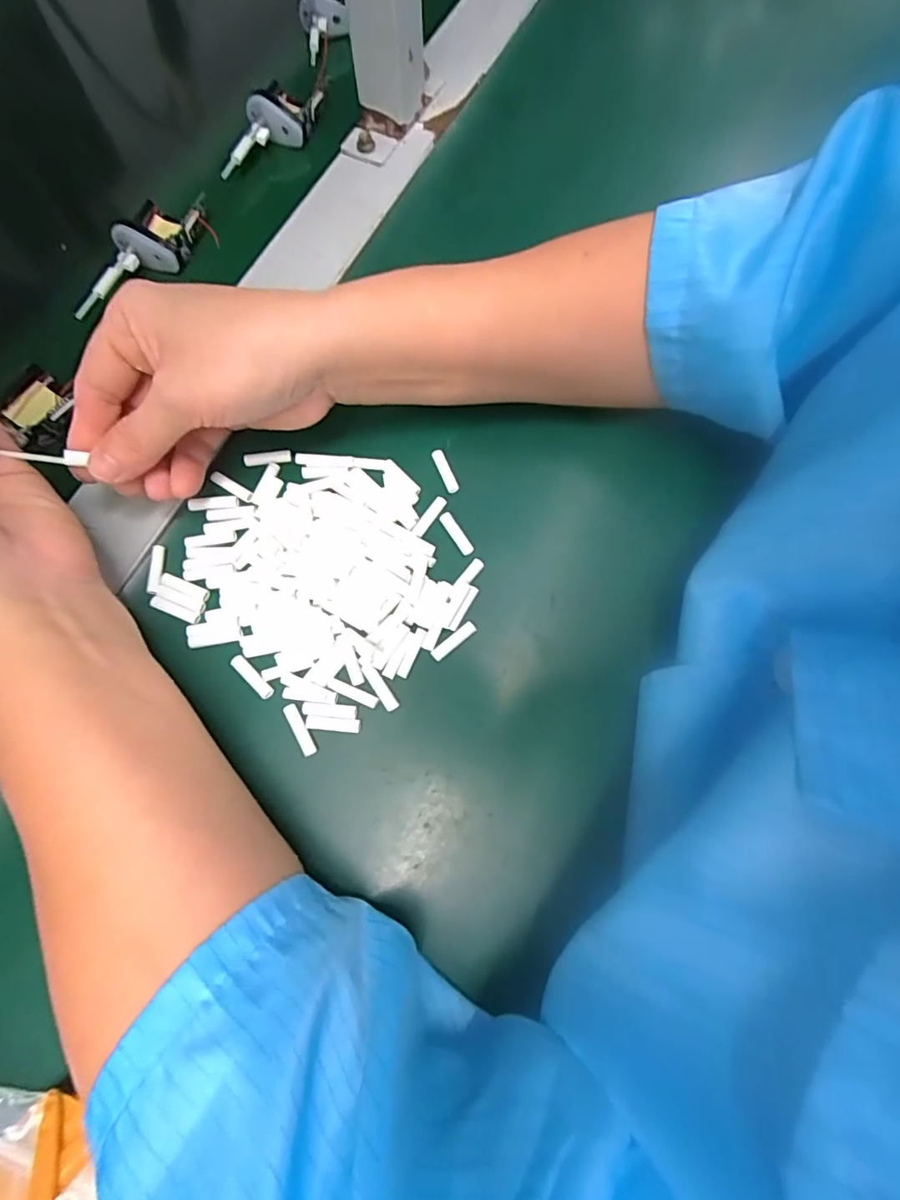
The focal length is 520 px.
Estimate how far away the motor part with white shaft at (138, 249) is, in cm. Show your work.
Opposite edges: (74, 311), (218, 242)
True size ~ 9.0 cm
Size in pixels = sqrt((218 - 74)**2 + (311 - 242)**2) = 160 px
Depth = focal length * true size / size in pixels = 520 * 9.0 / 160 = 29.2 cm
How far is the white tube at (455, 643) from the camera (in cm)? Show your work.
Opposite edges: (433, 658), (474, 624)
True size ~ 2.4 cm
Size in pixels = sqrt((474 - 433)**2 + (658 - 624)**2) = 53 px
Depth = focal length * true size / size in pixels = 520 * 2.4 / 53 = 23.5 cm
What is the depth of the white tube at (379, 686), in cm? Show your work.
Opposite edges: (364, 662), (394, 710)
True size ~ 2.5 cm
Size in pixels = sqrt((394 - 364)**2 + (710 - 662)**2) = 57 px
Depth = focal length * true size / size in pixels = 520 * 2.5 / 57 = 22.8 cm
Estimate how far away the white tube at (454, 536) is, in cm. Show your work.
Opposite edges: (442, 514), (470, 554)
True size ~ 2.3 cm
Size in pixels = sqrt((470 - 442)**2 + (554 - 514)**2) = 49 px
Depth = focal length * true size / size in pixels = 520 * 2.3 / 49 = 24.4 cm
